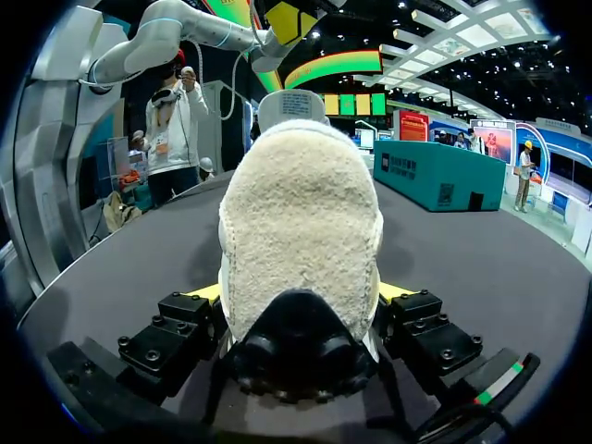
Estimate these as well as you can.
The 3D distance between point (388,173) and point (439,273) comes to 43.1 cm.
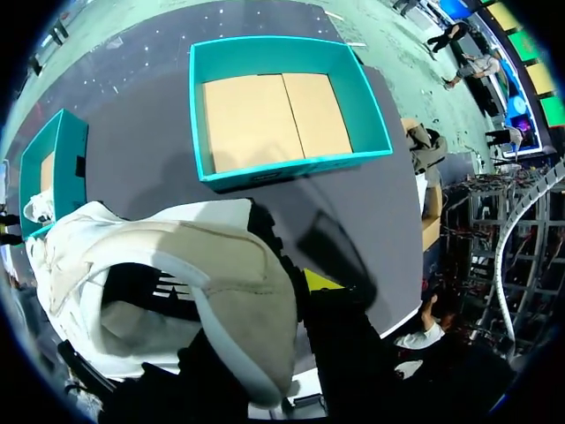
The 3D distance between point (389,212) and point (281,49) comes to 52.8 cm.
